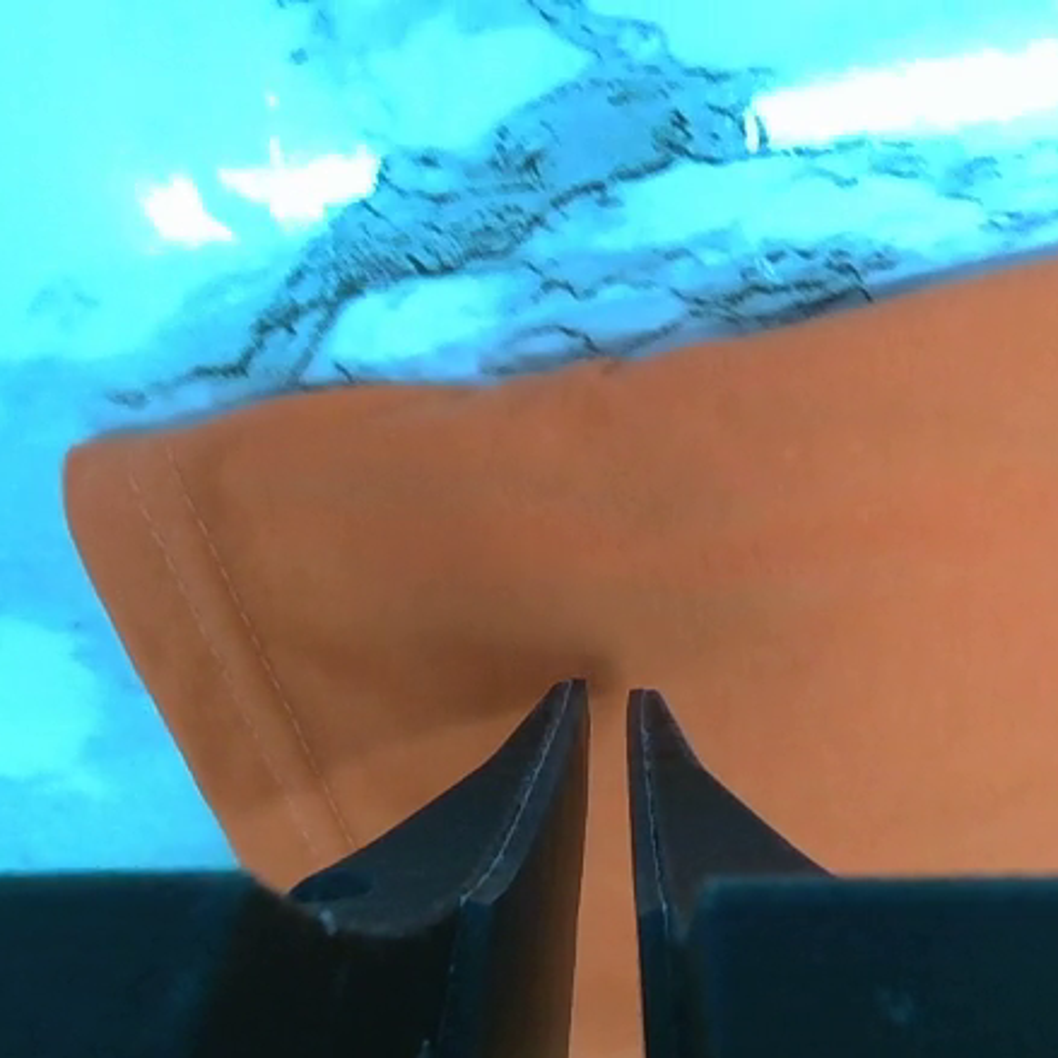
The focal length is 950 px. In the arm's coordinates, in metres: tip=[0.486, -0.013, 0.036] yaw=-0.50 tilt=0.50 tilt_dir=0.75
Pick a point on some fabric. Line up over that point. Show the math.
Fabric: at (953, 483)
Going straight down, the gripper lands at: (594, 680)
Error right in the image ≈ 0.059 m
Error up in the image ≈ 0.032 m
Image right, in the arm's axes = (cos(yaw), sin(yaw)) = (cos(-0.50), sin(-0.50)) = (0.878, -0.479)
Image up, in the arm's axes = (-sin(yaw), cos(yaw)) = (0.479, 0.878)
Move = error right × image right + error up × image up = 0.059 × (0.878, -0.479) + 0.032 × (0.479, 0.878) = (0.067, 0.000) m
Target = tip + move = (0.486, -0.013) + (0.067, 0.000) = (0.553, -0.013) m
Distance to move = √(0.067² + 0.000²) = 0.067 m
Already lined up (within 0.02 m)? 0.067 ≥ 0.02, so no
